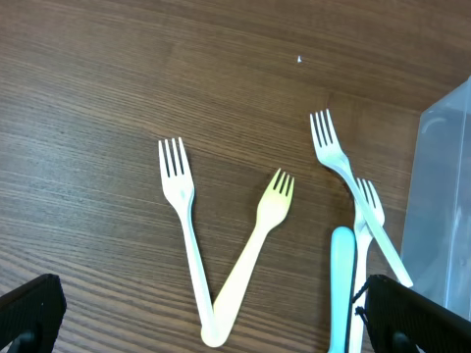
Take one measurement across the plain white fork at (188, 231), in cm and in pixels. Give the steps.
Physical size ≈ 16.5 cm
Edges: (167, 140), (213, 333)
Size in the image = √((213 - 167)² + (333 - 140)²) = 198 px
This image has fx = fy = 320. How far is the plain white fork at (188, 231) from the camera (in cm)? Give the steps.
Distance = focal length · physical size / size in the image = 320 · 16.5 / 198 = 26.7 cm
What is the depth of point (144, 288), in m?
0.256
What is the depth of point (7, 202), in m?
0.258
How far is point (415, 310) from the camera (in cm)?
7.2
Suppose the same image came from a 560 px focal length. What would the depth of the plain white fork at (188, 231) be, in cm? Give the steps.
Distance = focal length · physical size / size in the image = 560 · 16.5 / 198 = 46.7 cm
